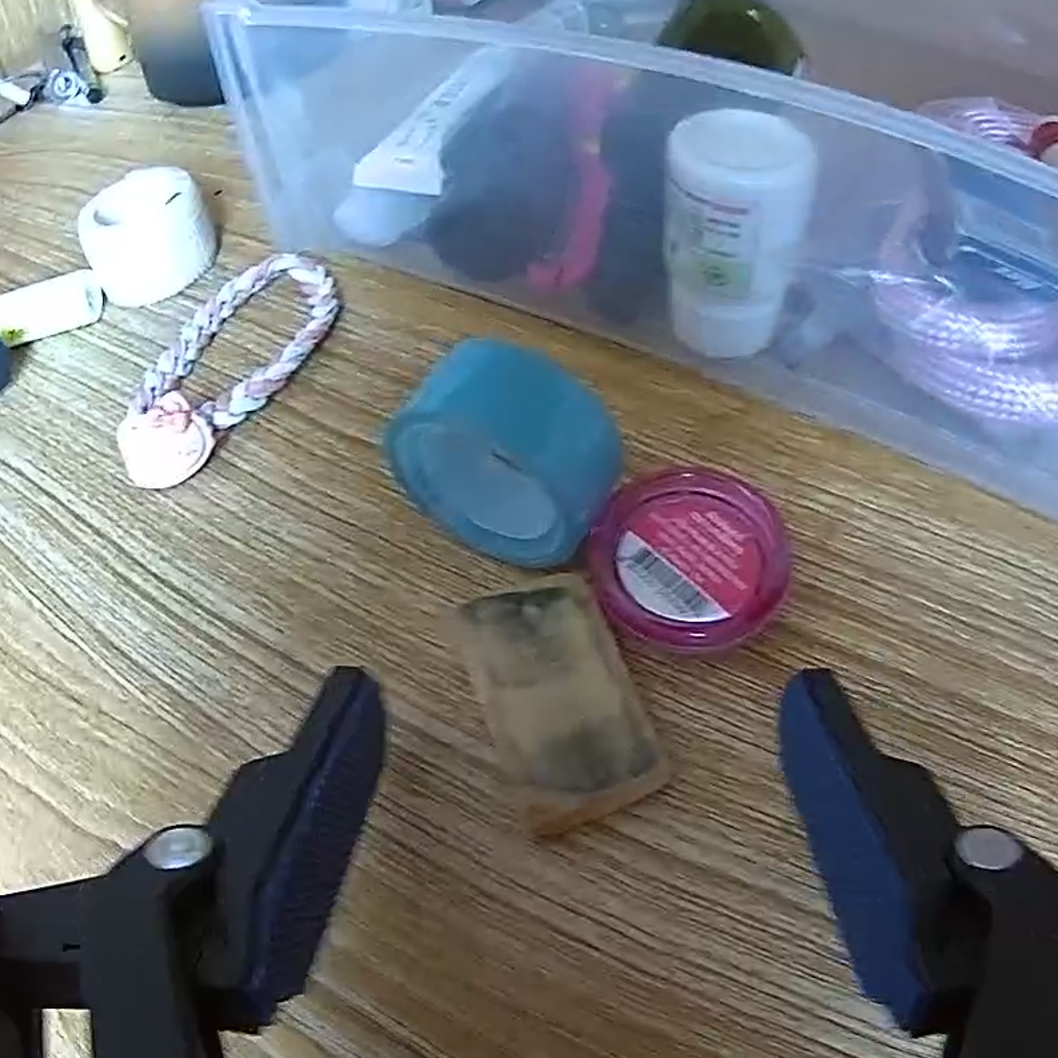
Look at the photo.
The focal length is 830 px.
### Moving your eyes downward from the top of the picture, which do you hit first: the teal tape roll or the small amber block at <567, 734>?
The teal tape roll.

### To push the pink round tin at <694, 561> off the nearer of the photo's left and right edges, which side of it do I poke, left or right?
Left.

